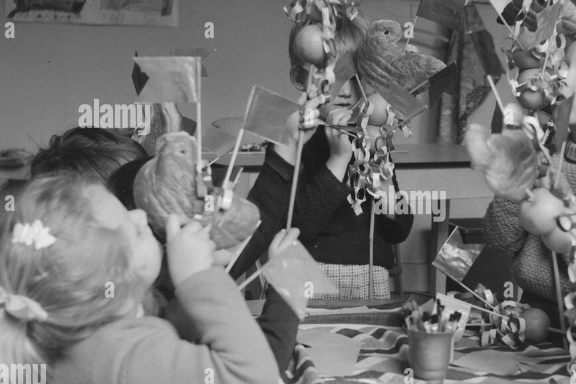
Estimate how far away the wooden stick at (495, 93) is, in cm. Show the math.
Opposite edges: (487, 74), (503, 115)
Actual size ≈ 5.8 cm
Size in the image = √((503 - 487)² + (115 - 74)²) = 44 px
Focal length ≈ 1030 px
Distance = focal length · actual size / size in the image = 1030 · 5.8 / 44 = 135.8 cm
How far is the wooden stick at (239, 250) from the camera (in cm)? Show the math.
Opposite edges: (250, 234), (226, 270)
Actual size ≈ 5.8 cm
Size in the image = √((250 - 226)² + (270 - 234)²) = 43 px
Distance = focal length · actual size / size in the image = 1030 · 5.8 / 43 = 138.9 cm
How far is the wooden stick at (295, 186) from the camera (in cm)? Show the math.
Opposite edges: (302, 131), (288, 230)
Actual size ≈ 14.4 cm
Size in the image = √((302 - 288)² + (230 - 131)²) = 100 px
Distance = focal length · actual size / size in the image = 1030 · 14.4 / 100 = 148.3 cm
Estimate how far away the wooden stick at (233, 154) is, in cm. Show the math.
Opposite edges: (243, 125), (224, 185)
Actual size ≈ 8.3 cm
Size in the image = √((243 - 224)² + (185 - 125)²) = 63 px
Distance = focal length · actual size / size in the image = 1030 · 8.3 / 63 = 135.7 cm
